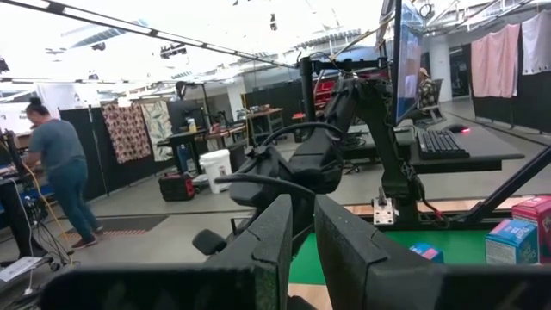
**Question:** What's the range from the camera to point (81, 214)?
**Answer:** Point (81, 214) sits about 3.03 meters away.

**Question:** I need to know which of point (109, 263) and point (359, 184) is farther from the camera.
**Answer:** I think point (359, 184).

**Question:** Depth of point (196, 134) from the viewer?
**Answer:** Close to 4.36 meters.

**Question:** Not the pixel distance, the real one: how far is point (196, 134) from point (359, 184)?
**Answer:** Somewhere around 2.55 meters.

